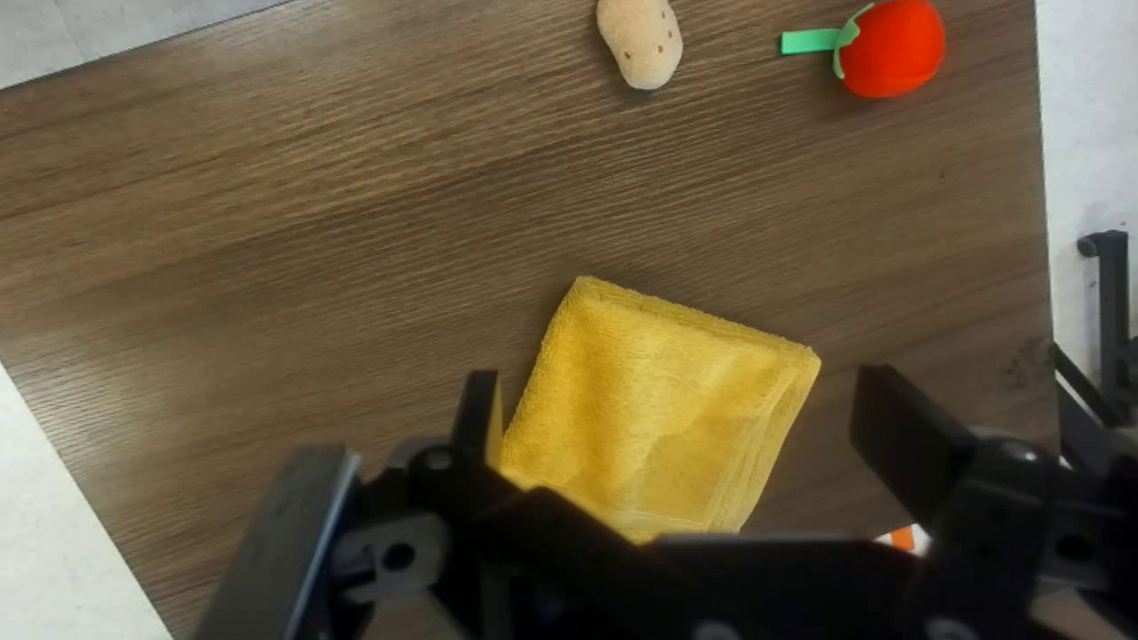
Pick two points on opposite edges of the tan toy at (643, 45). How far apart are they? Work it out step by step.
Actual size ≈ 3.9 cm
Opposite edges: (606, 45), (683, 45)
Size in pixels = 683 - 606 = 77 px
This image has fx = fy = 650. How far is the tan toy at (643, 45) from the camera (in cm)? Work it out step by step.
Depth = focal length * actual size / size in pixels = 650 * 3.9 / 77 = 32.9 cm
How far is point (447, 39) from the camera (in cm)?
34.6
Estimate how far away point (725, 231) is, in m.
0.396
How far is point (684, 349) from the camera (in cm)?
39.8
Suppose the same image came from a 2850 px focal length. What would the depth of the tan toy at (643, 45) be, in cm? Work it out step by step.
Depth = focal length * actual size / size in pixels = 2850 * 3.9 / 77 = 144.4 cm
